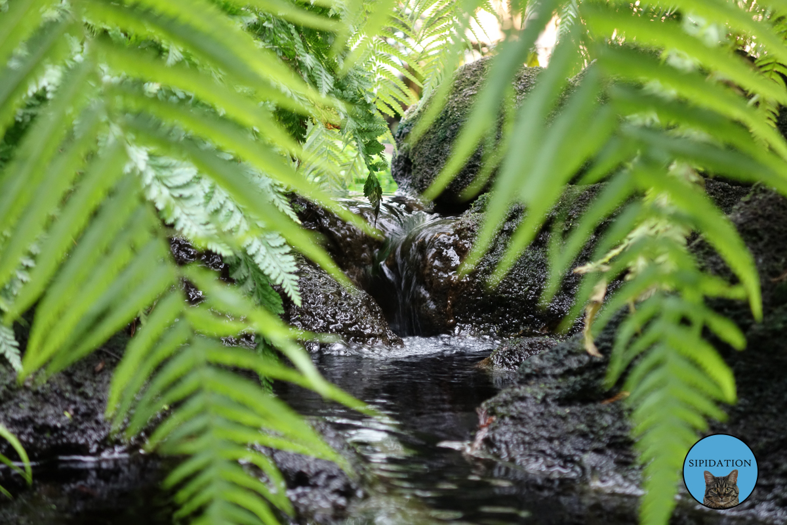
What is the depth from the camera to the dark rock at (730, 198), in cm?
297.1
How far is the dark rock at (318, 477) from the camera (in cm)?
114.7
